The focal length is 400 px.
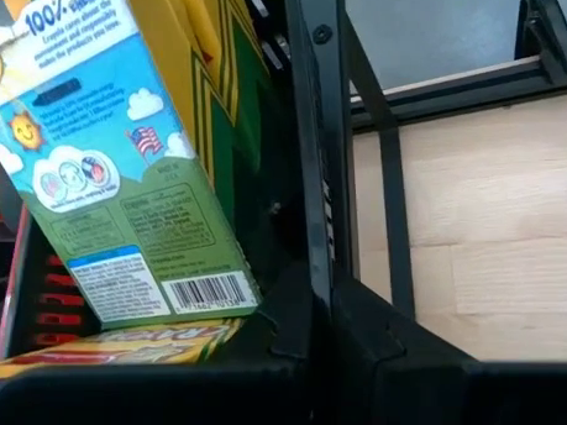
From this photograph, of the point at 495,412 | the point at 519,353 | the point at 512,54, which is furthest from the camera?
the point at 512,54

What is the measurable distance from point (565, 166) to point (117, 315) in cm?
28.8

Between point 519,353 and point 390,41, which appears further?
point 390,41

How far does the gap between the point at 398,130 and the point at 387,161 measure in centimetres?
2.8

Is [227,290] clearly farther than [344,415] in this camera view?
Yes

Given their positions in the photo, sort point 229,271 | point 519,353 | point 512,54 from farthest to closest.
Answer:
point 512,54
point 519,353
point 229,271

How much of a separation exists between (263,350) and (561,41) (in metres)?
0.303

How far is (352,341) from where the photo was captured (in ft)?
0.231

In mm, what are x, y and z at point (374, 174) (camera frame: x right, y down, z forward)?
(73, -30, 322)

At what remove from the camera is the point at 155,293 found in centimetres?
11.7

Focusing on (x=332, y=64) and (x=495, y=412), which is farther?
(x=332, y=64)

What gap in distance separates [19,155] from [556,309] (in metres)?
0.288

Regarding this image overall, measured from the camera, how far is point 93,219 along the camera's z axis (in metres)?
0.112

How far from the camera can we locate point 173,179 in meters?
0.102

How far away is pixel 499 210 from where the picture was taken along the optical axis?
10.90 inches

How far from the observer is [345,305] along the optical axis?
0.258 feet

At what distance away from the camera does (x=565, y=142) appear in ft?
0.894

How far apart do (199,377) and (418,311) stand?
0.892 ft

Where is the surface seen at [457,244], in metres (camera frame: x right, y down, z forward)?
(0.122, 0.022, 0.282)

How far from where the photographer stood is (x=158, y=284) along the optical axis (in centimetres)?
11.6

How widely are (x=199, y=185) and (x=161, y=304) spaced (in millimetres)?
41

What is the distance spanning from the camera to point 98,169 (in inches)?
4.14

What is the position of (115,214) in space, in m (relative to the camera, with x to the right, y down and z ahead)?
(-0.046, 0.000, 0.110)
